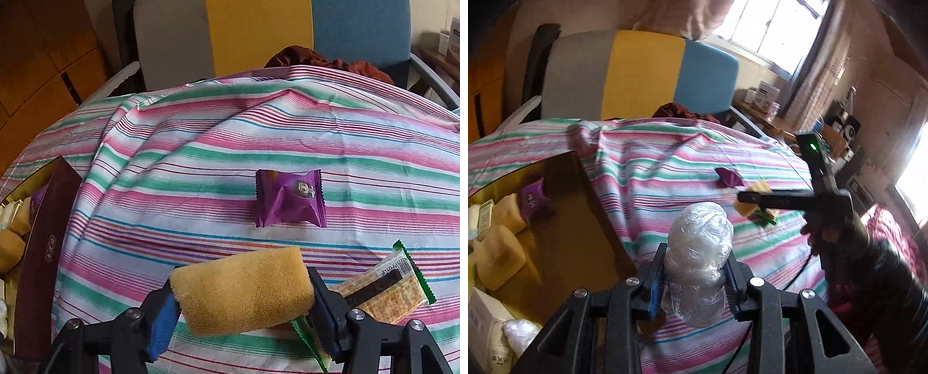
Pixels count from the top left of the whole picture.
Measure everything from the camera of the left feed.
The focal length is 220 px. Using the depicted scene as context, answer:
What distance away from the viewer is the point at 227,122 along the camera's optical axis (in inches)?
10.11

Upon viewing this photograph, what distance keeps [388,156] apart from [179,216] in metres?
0.24

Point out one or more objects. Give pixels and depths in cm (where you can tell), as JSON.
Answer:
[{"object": "purple snack packet", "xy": [290, 200], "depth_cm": 16.2}, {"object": "dark maroon wall", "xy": [42, 248]}, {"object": "yellow sponge block", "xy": [245, 291], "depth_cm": 8.7}]

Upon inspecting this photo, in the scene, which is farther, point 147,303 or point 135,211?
point 135,211

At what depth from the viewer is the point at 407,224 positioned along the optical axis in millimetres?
153

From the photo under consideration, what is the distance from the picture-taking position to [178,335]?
134 millimetres

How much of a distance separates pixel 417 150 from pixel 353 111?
0.11m

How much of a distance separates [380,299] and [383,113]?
0.27m

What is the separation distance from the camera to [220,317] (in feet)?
0.28

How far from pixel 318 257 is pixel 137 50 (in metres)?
1.15

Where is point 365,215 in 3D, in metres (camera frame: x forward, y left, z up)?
(0.170, -0.122, -0.023)

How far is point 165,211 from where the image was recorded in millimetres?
210

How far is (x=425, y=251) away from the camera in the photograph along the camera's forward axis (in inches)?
5.21

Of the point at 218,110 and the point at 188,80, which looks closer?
the point at 218,110

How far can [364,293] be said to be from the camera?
0.367ft

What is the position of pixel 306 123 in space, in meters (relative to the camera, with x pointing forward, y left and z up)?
(0.261, -0.097, 0.084)

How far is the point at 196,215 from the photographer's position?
201 millimetres

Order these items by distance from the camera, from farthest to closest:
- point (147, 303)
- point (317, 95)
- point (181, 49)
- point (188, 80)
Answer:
point (188, 80) > point (181, 49) > point (317, 95) > point (147, 303)
